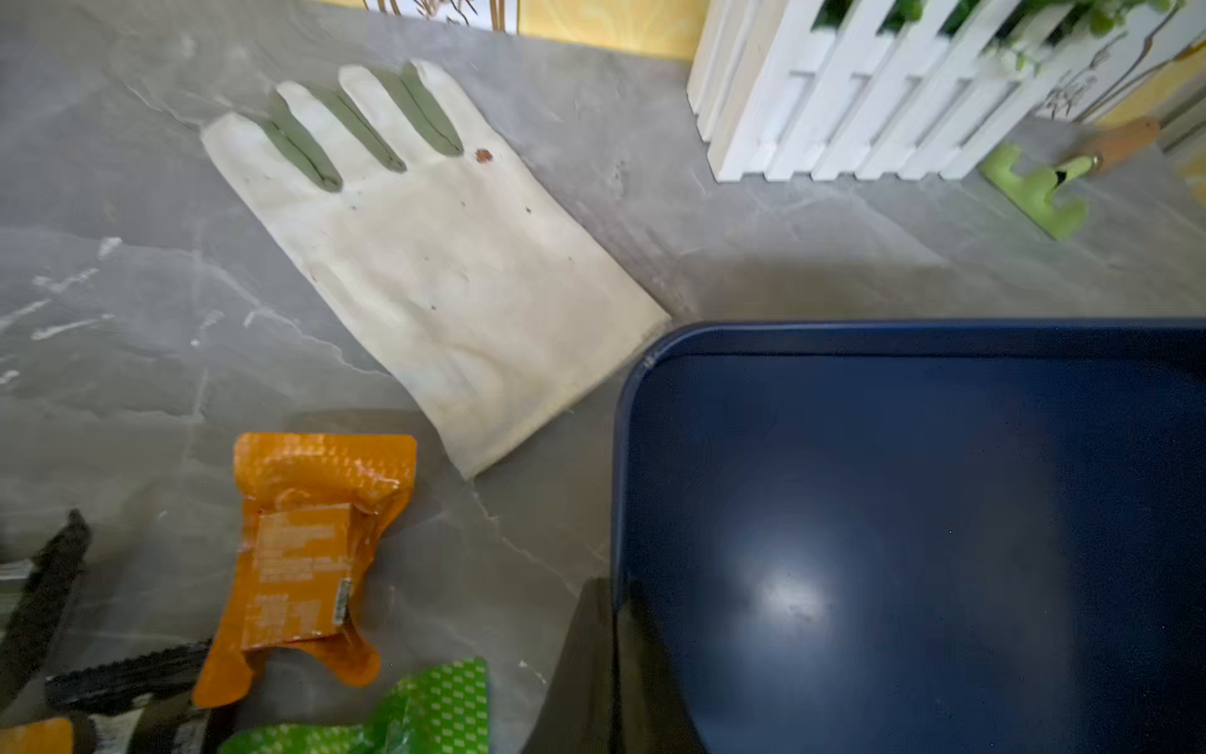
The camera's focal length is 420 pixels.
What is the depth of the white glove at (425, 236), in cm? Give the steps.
Real size ≈ 13.2 cm
Edge pixels: (333, 310), (520, 160)
Apparent size = √((520 - 333)² + (310 - 160)²) = 240 px
Distance = focal length · real size / apparent size = 420 · 13.2 / 240 = 23.1 cm
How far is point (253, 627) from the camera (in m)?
0.14
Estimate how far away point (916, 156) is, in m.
0.30
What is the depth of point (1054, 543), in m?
0.14
